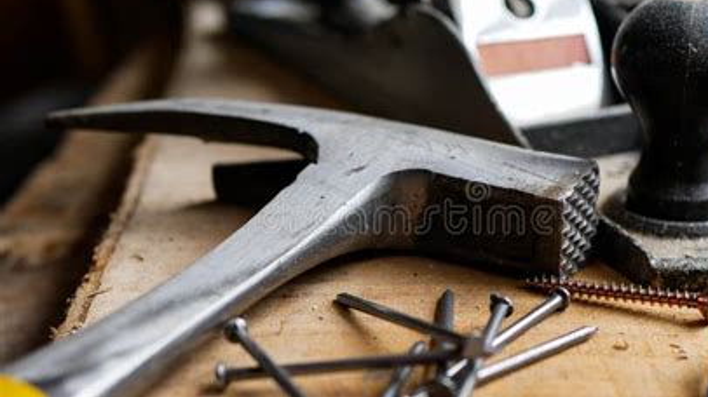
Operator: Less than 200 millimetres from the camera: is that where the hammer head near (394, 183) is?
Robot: nope
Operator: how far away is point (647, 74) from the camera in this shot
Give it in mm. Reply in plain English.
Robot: Estimated at 362 millimetres.
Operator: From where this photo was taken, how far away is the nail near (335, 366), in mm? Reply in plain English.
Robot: Close to 317 millimetres.
